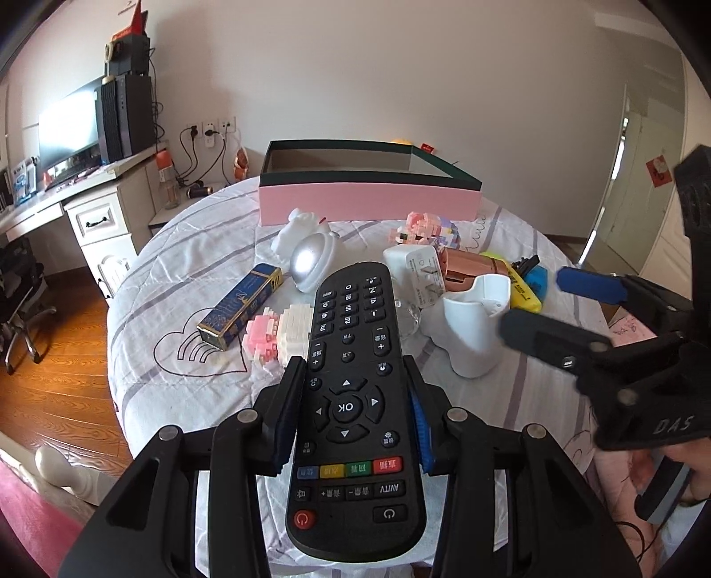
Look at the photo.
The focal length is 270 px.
How far away from the viewer does the spot at pixel (449, 444) sit (cm)? Round it.
Answer:
7
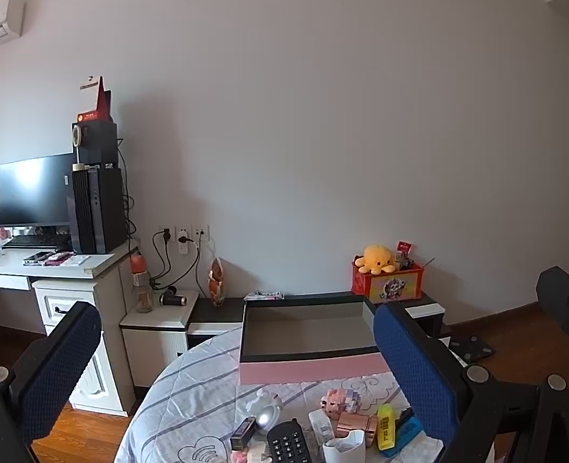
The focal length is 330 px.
How far away from the viewer does the spot at pixel (247, 234) sit (cm)? Round it.
Answer:
164
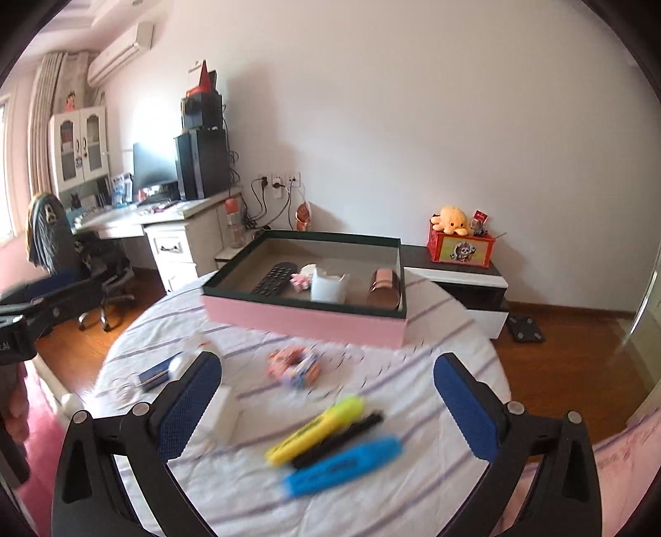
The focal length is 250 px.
How far away from the viewer does the spot at pixel (450, 153) sit (cm)? Round it.
Answer:
109
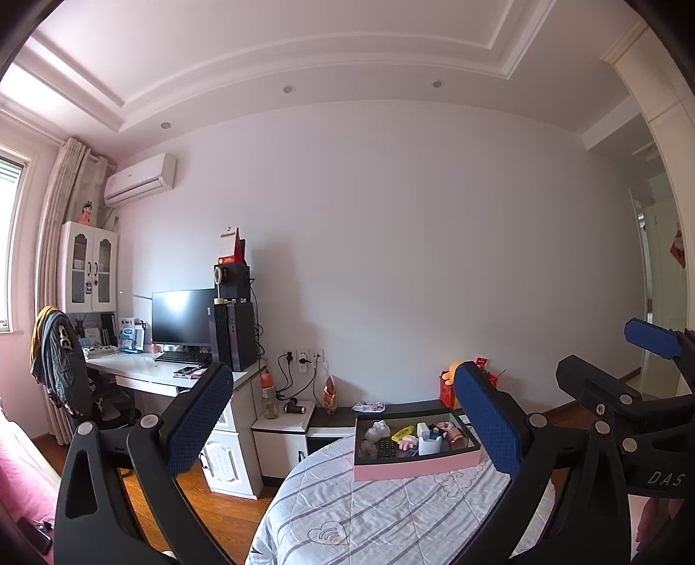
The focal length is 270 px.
How far away from the viewer does the spot at pixel (236, 252) sit (cm)? Round it.
Answer:
142
